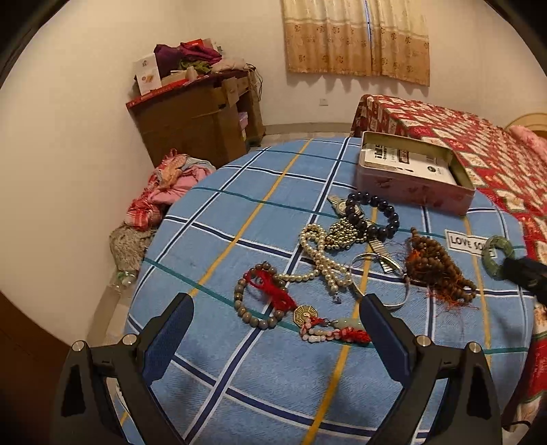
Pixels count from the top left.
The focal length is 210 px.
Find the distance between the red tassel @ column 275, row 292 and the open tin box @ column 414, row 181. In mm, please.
approx 241 mm
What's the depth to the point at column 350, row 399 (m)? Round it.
About 0.12 m.
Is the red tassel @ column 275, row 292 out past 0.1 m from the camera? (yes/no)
Yes
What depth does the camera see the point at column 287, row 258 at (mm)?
Close to 231 mm.
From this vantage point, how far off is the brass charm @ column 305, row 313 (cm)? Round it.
Somewhere near 18 cm.
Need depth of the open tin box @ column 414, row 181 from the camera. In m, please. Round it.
Roughly 0.24 m from the viewpoint.
